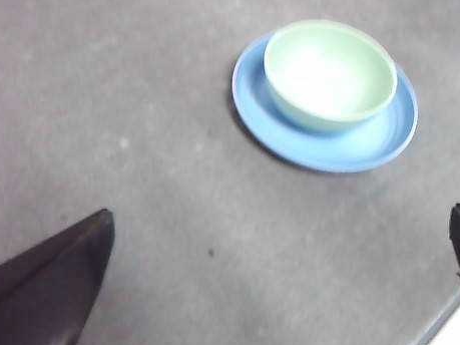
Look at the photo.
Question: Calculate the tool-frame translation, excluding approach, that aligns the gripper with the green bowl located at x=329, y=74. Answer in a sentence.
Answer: Move the gripper 5.2 cm right and 7.7 cm down.

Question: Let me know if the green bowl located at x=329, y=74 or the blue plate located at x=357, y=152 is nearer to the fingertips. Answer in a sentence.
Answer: The blue plate, it's closer.

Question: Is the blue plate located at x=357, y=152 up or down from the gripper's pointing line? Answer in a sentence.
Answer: Move the gripper down.

